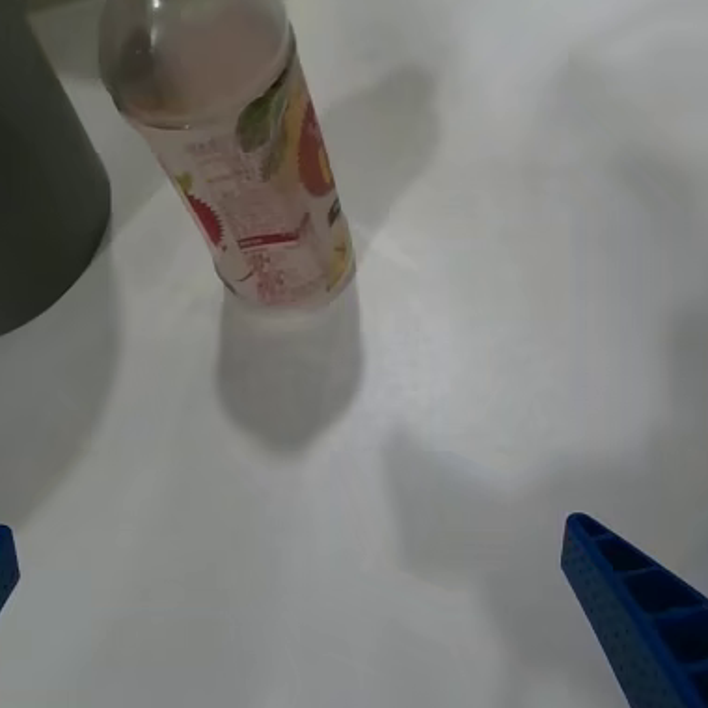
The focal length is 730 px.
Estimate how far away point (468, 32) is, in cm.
42.0
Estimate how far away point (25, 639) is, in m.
0.33
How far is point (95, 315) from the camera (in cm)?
39.4
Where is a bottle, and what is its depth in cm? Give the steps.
Location: (207, 64)
Edges: (126, 116), (291, 33)
Apparent size = √((291 − 126)² + (116 − 33)²) = 185 px
True size ≈ 6.2 cm
Depth = focal length × true size / apparent size = 730 × 6.2 / 185 = 24.5 cm
